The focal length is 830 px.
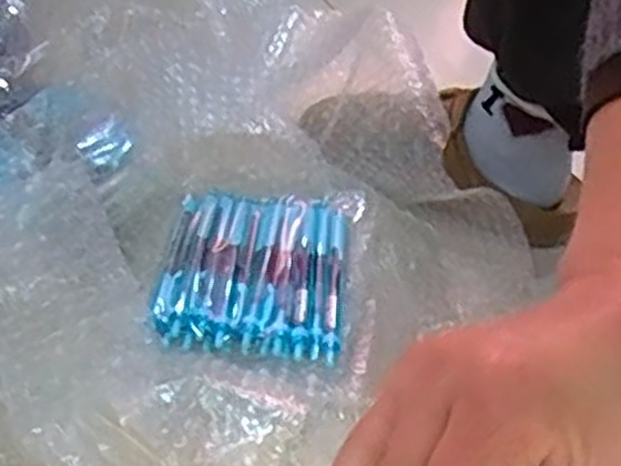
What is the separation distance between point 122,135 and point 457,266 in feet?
0.89

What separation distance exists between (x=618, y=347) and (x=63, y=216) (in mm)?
255

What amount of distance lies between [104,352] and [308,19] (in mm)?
365

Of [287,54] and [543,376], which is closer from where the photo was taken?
[543,376]

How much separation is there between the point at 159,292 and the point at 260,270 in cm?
7.3

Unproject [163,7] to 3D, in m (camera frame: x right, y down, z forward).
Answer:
(-0.150, -0.230, 0.841)

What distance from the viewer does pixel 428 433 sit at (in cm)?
22.3

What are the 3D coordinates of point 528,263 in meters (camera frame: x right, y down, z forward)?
(0.162, 0.023, 0.625)

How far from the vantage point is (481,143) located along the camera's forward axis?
2.026 feet

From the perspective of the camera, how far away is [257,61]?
26.53 inches

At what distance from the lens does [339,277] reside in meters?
0.60

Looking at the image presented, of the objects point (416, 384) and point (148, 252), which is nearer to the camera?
point (416, 384)

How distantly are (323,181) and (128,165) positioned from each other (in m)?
0.15

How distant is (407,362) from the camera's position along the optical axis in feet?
0.80

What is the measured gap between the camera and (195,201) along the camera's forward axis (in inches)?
24.99

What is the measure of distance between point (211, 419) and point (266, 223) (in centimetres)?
17.9

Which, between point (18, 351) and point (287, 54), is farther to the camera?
point (287, 54)

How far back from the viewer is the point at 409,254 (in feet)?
2.09

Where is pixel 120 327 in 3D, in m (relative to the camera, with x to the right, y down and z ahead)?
(-0.100, 0.050, 0.431)

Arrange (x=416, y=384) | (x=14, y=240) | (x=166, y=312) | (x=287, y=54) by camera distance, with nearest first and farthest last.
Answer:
1. (x=416, y=384)
2. (x=14, y=240)
3. (x=166, y=312)
4. (x=287, y=54)

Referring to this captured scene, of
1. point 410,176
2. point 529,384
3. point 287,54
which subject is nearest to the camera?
point 529,384

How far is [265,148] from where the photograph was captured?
2.107 ft

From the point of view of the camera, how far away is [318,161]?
659 millimetres
